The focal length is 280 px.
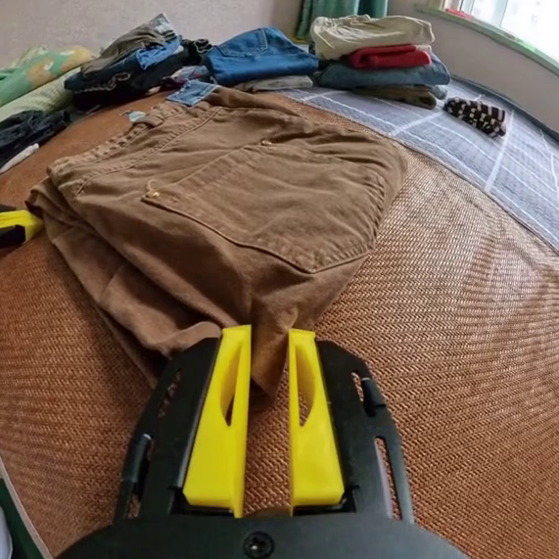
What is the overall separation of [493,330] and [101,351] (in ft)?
1.583

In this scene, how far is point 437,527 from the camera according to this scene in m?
0.156

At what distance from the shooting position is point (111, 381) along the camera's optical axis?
230mm

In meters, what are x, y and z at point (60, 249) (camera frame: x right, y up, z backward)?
(-0.305, 0.058, -0.320)

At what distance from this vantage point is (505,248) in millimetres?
412

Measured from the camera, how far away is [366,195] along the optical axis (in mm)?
364

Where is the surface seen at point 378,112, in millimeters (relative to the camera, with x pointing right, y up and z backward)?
(283, 507, -726)

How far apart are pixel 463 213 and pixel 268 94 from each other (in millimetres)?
631

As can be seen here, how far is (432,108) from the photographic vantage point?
0.865 metres

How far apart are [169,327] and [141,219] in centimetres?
13.6

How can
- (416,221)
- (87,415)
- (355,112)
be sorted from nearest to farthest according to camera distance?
(87,415)
(416,221)
(355,112)

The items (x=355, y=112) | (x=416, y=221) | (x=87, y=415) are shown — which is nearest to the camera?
(x=87, y=415)

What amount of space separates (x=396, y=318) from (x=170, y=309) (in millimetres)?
248

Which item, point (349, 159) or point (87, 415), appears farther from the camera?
point (349, 159)

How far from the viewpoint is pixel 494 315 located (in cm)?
31.7

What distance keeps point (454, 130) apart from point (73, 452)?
117.5cm

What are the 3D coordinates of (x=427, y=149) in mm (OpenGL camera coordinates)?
(359, 339, -604)

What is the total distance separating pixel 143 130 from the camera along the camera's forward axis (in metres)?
0.437

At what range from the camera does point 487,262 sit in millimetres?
380

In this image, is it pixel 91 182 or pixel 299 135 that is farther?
pixel 299 135

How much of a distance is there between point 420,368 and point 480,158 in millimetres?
747

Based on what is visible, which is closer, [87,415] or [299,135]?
[87,415]

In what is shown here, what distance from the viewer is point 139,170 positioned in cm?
37.9
